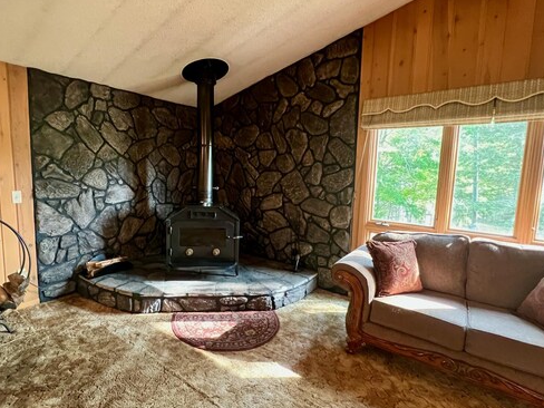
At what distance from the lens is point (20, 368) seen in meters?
1.88

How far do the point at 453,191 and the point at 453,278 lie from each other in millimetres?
888

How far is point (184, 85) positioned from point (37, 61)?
56.8 inches

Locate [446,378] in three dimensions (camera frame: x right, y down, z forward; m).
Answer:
(1.15, 1.17, 2.23)

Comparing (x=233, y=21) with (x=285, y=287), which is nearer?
(x=233, y=21)

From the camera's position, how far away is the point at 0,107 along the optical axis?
2.37 metres

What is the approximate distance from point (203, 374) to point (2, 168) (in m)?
2.40

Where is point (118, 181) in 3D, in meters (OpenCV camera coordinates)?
(-1.78, -0.26, 3.36)

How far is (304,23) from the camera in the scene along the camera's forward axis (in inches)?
111

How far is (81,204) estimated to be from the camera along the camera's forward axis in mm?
3023

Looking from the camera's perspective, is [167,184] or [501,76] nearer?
[501,76]

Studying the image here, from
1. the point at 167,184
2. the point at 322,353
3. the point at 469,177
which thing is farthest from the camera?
the point at 167,184

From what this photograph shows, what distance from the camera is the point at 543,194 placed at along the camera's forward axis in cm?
271

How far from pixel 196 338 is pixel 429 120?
278cm

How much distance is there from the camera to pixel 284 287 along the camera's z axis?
3145mm

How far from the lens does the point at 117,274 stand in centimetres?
309

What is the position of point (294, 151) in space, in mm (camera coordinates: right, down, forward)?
(247, -638, 3730)

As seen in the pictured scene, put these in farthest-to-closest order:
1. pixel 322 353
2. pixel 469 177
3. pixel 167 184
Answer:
pixel 167 184, pixel 469 177, pixel 322 353

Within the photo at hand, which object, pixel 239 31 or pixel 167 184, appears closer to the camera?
pixel 239 31

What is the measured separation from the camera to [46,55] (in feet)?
7.81

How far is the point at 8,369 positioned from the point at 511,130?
4.19 metres

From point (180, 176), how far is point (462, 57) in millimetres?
3293

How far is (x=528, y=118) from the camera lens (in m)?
2.61
